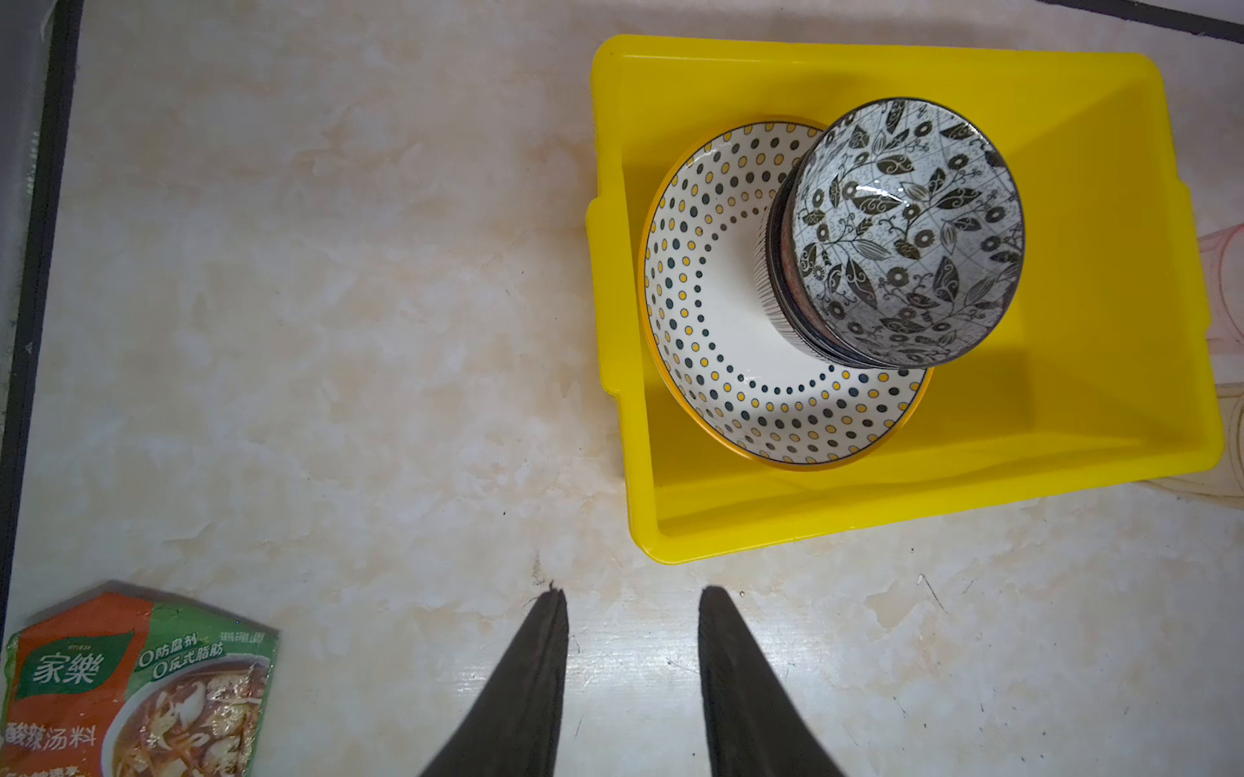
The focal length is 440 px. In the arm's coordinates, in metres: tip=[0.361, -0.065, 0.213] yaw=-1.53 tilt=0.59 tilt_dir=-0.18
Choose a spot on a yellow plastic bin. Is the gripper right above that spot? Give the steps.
Yellow plastic bin: pixel (942, 505)
Going straight down, the gripper lands at: (580, 487)
Gap right in the image ~ 0.184 m
Gap up in the image ~ -0.002 m
Image right, in the arm's axes = (cos(yaw), sin(yaw)) = (cos(-1.53), sin(-1.53)) = (0.041, -0.999)
Image up, in the arm's axes = (-sin(yaw), cos(yaw)) = (0.999, 0.041)
Move = gap right * image right + gap up * image up = 0.184 * (0.041, -0.999) + (-0.002) * (0.999, 0.041) = (0.006, -0.184) m
New position = tip + move = (0.361, -0.065) + (0.006, -0.184) = (0.367, -0.249) m
Distance to move = sqrt(0.006**2 + (-0.184)**2) = 0.184 m
Lined up (within 0.02 m)? 0.184 >= 0.02, so no
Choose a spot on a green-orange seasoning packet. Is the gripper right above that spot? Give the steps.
Green-orange seasoning packet: pixel (135, 693)
Going straight down, the gripper lands at: (580, 487)
Gap right in the image ~ -0.240 m
Gap up in the image ~ -0.094 m
Image right, in the arm's axes = (cos(yaw), sin(yaw)) = (cos(-1.53), sin(-1.53)) = (0.041, -0.999)
Image up, in the arm's axes = (-sin(yaw), cos(yaw)) = (0.999, 0.041)
Move = gap right * image right + gap up * image up = -0.240 * (0.041, -0.999) + (-0.094) * (0.999, 0.041) = (-0.104, 0.236) m
New position = tip + move = (0.361, -0.065) + (-0.104, 0.236) = (0.257, 0.171) m
Distance to move = sqrt((-0.104)**2 + 0.236**2) = 0.258 m
Lined up (within 0.02 m)? 0.258 >= 0.02, so no
